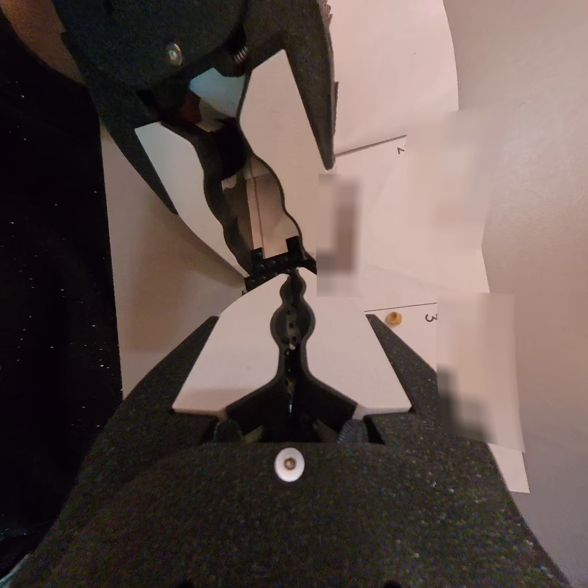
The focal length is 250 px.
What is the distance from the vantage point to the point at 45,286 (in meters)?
0.195

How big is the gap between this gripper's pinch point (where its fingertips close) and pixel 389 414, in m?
0.094

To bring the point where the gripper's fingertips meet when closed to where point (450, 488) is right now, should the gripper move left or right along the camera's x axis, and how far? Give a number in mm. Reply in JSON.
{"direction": "right", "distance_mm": 30}

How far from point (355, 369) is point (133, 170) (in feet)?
0.760

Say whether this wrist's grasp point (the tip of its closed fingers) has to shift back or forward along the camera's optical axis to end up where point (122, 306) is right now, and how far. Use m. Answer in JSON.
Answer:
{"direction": "forward", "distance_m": 0.055}

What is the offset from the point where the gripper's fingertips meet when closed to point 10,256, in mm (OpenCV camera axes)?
(-205, -18, 35)

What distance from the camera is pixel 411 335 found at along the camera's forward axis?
13.7 centimetres

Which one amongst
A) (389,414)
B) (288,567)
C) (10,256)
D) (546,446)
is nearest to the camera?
(288,567)

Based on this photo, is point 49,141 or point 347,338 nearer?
point 347,338

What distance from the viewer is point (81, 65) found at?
0.098 metres

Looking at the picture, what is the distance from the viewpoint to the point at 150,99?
105 millimetres

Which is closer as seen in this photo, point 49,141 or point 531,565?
point 531,565

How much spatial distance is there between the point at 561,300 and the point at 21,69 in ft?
1.249

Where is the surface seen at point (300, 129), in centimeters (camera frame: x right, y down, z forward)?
(0.3, -6.3, 9.5)

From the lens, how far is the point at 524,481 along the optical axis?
120 millimetres

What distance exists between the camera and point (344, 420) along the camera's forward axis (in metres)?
0.066

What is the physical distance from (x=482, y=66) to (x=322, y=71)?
11.6 centimetres

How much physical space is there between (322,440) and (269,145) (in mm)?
154

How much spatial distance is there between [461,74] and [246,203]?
0.466 feet

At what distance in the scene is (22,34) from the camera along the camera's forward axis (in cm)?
16.2

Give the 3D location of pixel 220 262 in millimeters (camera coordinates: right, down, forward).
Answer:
(-53, -23, 175)

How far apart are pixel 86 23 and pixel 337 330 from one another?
13.9 centimetres

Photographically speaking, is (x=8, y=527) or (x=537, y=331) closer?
(x=537, y=331)

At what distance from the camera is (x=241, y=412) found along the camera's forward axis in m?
0.066

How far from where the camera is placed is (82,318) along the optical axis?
205 millimetres

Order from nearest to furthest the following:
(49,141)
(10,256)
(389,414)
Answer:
(389,414) < (10,256) < (49,141)

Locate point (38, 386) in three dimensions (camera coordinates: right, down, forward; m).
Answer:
(-0.204, 0.074, 0.197)
